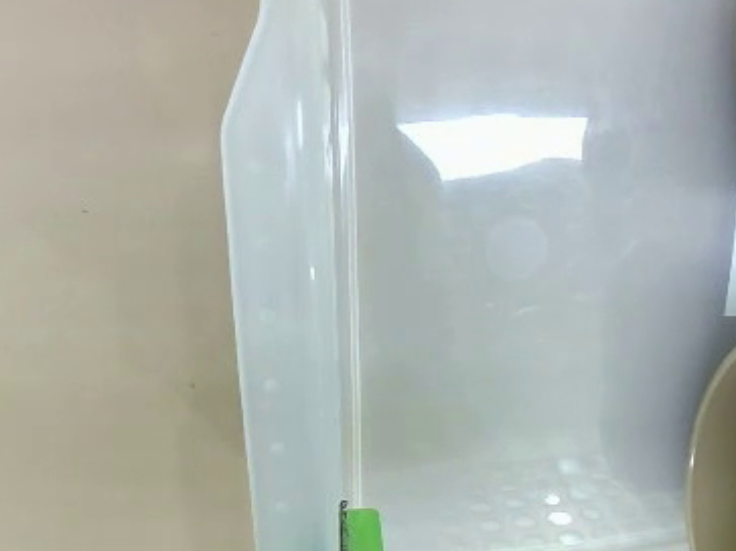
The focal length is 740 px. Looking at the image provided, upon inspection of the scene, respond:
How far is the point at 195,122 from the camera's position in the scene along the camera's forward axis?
16.8 cm

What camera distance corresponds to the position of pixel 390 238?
0.18m

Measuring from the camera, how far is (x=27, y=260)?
0.17m

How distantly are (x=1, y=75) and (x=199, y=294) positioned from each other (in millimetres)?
75

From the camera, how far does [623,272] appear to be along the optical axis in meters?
0.19

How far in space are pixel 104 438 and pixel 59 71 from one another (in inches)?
3.87

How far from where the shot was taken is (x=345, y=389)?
0.19 metres

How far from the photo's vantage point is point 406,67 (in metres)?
0.17

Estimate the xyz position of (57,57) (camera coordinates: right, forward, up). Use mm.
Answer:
(-73, 161, 54)

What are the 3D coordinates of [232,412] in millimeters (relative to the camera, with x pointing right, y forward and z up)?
(-36, 189, -36)

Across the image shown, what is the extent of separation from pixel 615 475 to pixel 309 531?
0.433 ft

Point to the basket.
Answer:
[278, 248]

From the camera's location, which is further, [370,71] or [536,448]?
[536,448]

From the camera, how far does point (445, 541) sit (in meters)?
0.21

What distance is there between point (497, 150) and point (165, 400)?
0.11m

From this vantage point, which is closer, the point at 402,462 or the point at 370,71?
the point at 370,71

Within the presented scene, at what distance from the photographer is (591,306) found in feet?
0.62
